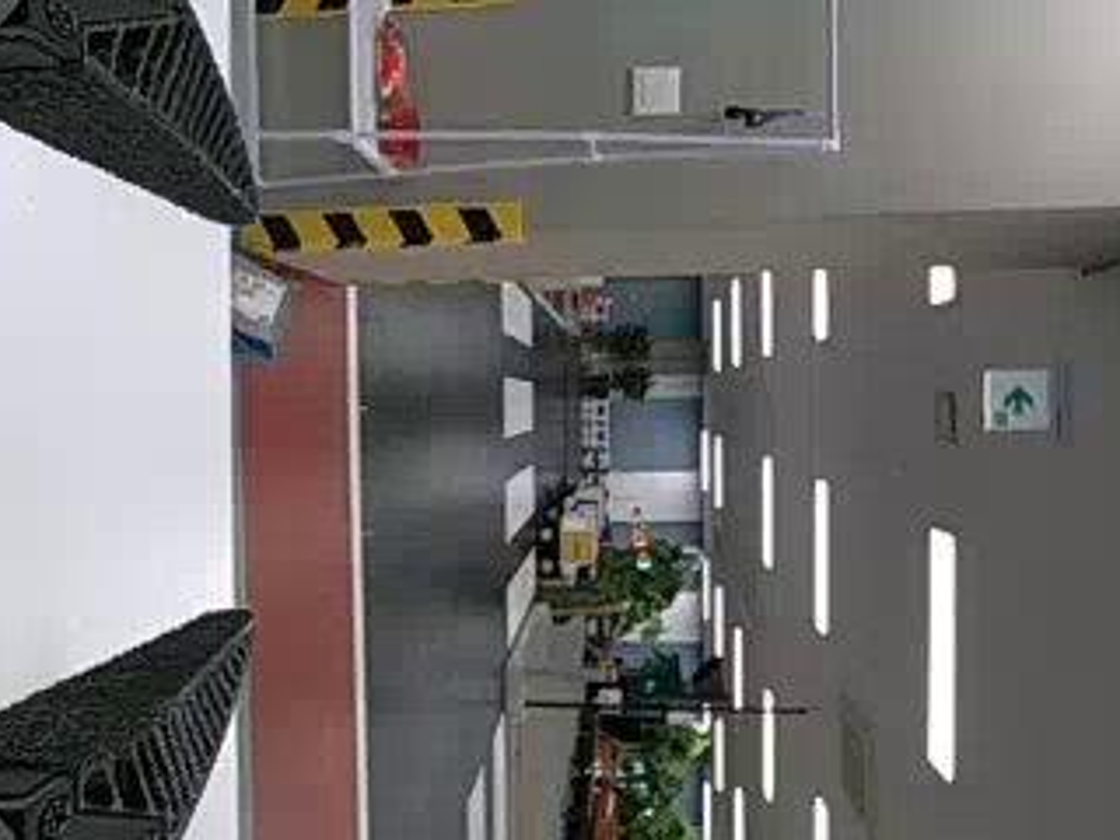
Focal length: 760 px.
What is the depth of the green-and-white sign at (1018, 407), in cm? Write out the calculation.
True span ~ 23.4 cm
Opposite edges: (1018, 369), (1018, 432)
Span in the image = 432 - 369 = 63 px
Depth = focal length * true span / span in the image = 760 * 23.4 / 63 = 282.3 cm
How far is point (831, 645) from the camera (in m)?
6.08
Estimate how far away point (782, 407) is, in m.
7.95
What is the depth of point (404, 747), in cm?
371.4
